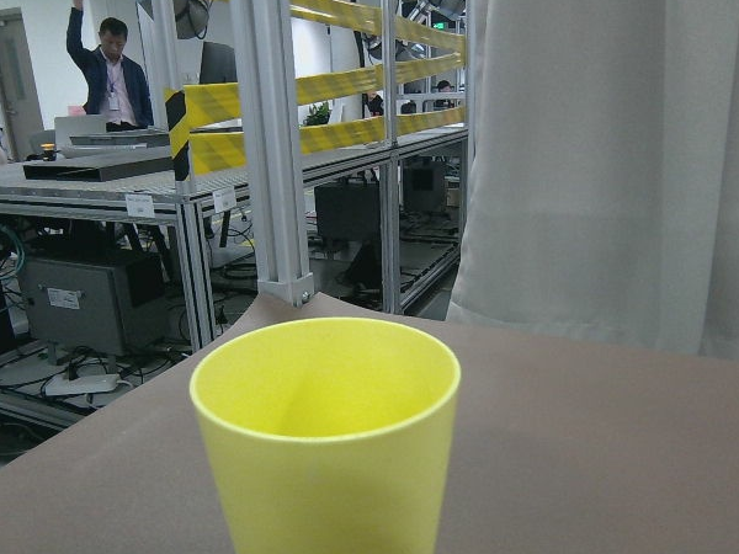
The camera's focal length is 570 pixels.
### The surface at column 501, row 52 and the surface at column 384, row 81: which of them is farther from the lens?
surface at column 384, row 81

### Is the distance from the camera to the surface at column 382, row 537 greater than the distance to the surface at column 597, row 79?
no

### Looking at this photo, what's the depth of the surface at column 531, row 433, in centimeters?
29.2

### camera to the surface at column 623, row 443 distance pls
Use centimeters.
27.9

### How far does the surface at column 629, row 200 lie from the point of view of this shot, in centimeters?
89.1

### What is the distance between the surface at column 629, row 200 and the surface at column 623, row 443, measured point to point, in centimeters?
70.3

### Say how far the surface at column 531, row 433 is from the surface at column 597, row 79. Use centimeters.
74.4

